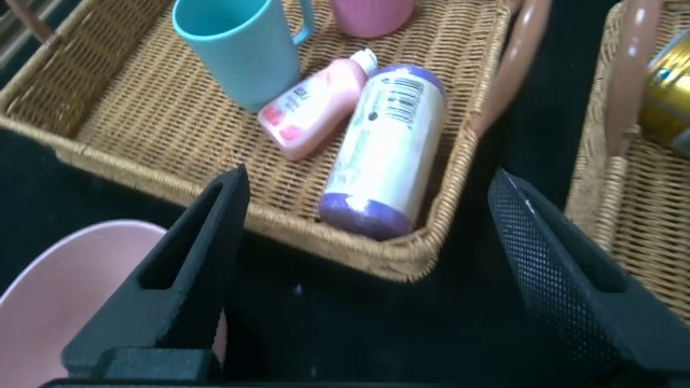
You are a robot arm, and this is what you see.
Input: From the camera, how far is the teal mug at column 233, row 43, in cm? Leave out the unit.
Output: 23.6
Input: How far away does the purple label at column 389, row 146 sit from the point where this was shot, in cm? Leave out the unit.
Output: 22.2
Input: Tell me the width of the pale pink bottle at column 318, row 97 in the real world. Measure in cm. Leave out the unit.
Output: 4.6
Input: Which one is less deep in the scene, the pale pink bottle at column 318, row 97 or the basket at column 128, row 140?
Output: pale pink bottle
